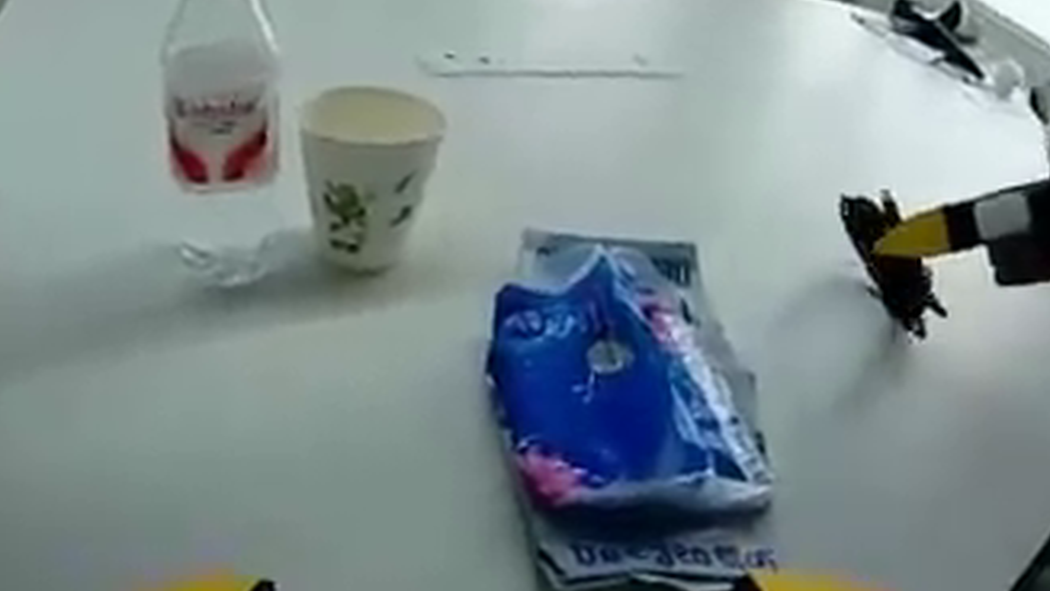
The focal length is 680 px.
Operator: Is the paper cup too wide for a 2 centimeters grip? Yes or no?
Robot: yes
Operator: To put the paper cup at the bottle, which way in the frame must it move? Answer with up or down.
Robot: up
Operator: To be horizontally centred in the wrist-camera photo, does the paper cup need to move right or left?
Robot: right
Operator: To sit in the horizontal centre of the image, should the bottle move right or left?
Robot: right
